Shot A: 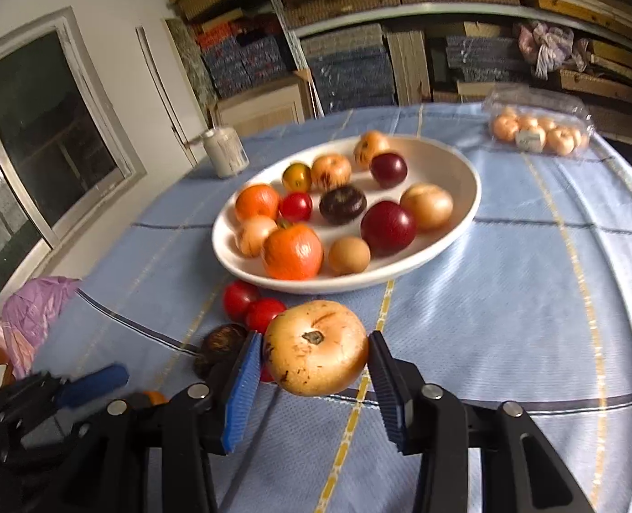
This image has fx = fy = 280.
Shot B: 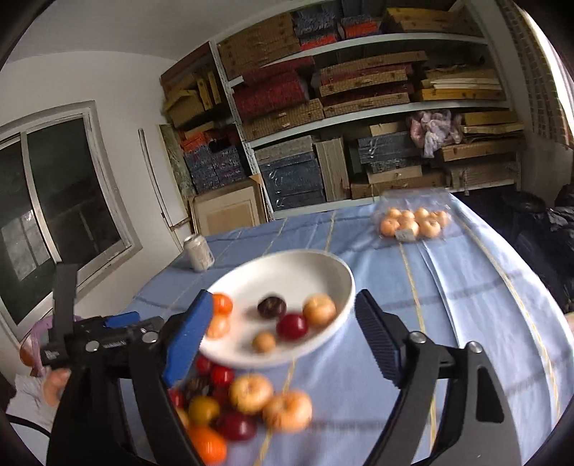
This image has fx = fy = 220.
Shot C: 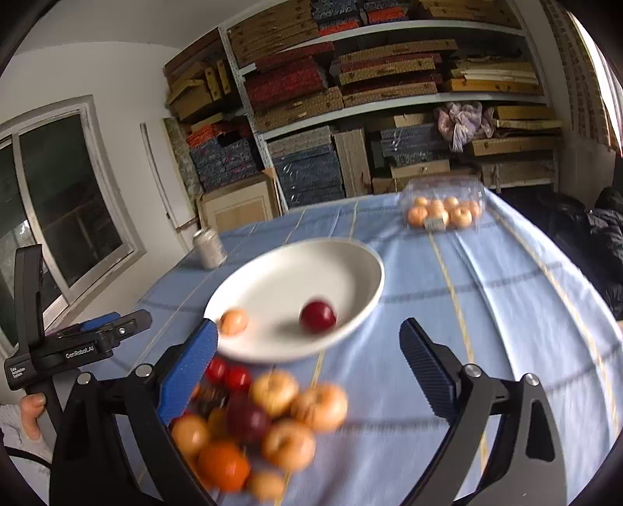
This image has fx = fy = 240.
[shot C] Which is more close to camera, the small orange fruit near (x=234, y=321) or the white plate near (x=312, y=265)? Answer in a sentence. It's the small orange fruit.
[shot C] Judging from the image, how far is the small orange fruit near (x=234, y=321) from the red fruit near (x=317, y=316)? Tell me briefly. 0.114 m
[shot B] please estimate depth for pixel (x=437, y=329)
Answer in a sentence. The depth is 0.198 m.
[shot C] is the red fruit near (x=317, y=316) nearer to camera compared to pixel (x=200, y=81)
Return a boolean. true
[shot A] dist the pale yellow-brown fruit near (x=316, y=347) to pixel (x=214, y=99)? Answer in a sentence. It comes to 1.826 m.
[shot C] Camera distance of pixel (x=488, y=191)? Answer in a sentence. That's 0.457 m.
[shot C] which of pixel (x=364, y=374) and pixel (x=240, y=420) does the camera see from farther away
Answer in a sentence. Pixel (x=364, y=374) is farther.
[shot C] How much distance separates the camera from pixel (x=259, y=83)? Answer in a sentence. The depth is 1.060 m.
